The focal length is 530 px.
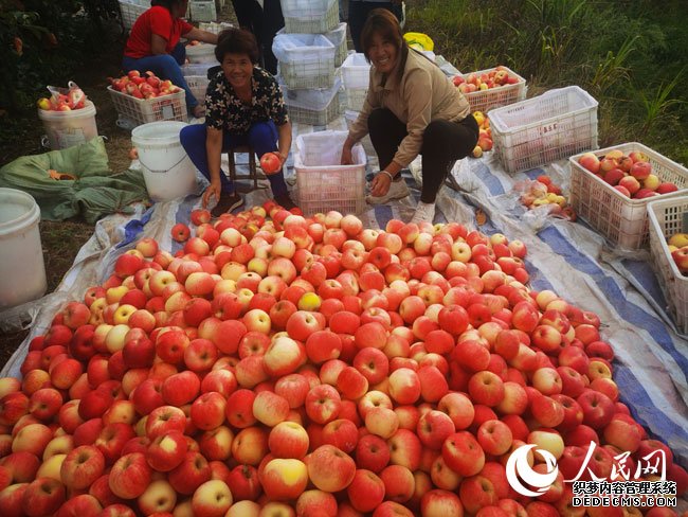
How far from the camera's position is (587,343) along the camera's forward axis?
251cm

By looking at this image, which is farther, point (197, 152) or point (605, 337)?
point (197, 152)

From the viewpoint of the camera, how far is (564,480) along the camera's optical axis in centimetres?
175

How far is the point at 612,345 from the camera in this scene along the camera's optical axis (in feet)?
8.36

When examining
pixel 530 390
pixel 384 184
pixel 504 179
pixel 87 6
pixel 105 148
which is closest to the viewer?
pixel 530 390

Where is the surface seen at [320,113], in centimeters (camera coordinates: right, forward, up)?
(-24, 530, 145)

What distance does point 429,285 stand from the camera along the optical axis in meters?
2.47

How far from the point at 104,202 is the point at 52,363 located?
1.91m

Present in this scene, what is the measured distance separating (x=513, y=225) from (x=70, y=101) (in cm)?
410

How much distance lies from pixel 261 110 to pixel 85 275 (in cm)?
163

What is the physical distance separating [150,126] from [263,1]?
3.85m

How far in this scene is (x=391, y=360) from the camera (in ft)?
6.68

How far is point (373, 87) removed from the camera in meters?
3.73

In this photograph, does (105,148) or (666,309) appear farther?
(105,148)

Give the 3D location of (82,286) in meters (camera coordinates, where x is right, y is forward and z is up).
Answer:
(-1.56, 3.15, -0.17)

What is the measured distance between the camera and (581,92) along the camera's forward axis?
4.37m

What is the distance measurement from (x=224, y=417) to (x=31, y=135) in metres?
4.85

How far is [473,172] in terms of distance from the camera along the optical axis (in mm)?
4383

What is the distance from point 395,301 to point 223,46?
6.65ft

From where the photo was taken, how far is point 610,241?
3355mm

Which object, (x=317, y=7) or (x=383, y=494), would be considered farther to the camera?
(x=317, y=7)

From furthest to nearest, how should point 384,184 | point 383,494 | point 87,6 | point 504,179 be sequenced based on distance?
point 87,6
point 504,179
point 384,184
point 383,494

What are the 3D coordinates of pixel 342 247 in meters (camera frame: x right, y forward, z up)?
(-0.01, 2.87, 0.06)
